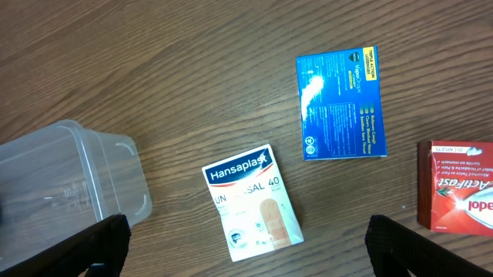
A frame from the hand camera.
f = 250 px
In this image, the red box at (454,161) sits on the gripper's right.
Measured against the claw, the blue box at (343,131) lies right.
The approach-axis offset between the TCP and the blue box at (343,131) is sixteen centimetres.
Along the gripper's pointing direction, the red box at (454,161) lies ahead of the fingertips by thirteen centimetres.
